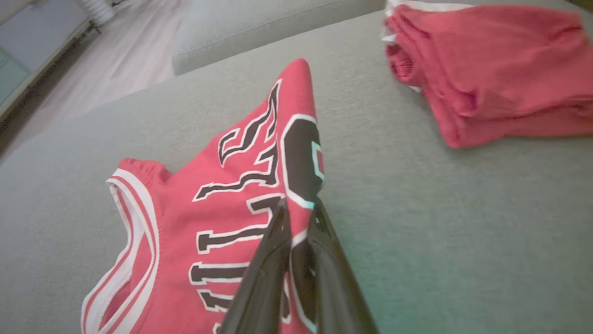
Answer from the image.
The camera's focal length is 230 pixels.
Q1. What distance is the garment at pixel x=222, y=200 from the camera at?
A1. 12.6 cm

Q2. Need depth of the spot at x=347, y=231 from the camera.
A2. 17.2 cm

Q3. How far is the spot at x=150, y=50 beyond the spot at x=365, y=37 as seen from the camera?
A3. 129.6 cm

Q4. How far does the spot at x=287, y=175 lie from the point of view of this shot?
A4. 9.2 cm

